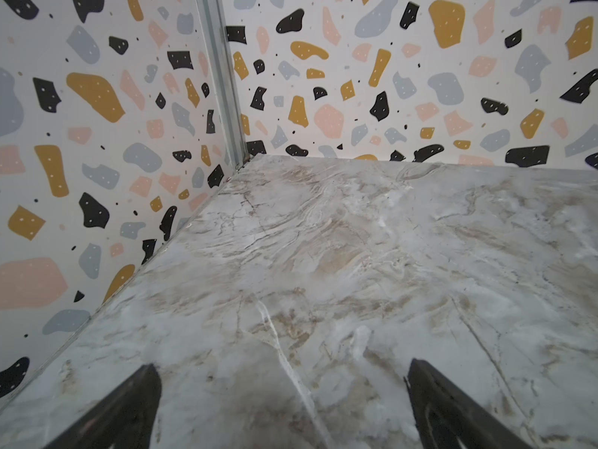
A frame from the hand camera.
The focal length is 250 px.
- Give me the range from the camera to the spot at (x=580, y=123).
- 40.6 cm
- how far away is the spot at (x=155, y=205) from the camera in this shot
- 37.8 cm
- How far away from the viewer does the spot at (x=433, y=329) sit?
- 21.5 cm
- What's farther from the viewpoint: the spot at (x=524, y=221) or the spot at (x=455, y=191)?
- The spot at (x=455, y=191)
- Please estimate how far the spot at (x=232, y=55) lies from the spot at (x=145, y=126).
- 22.5 cm
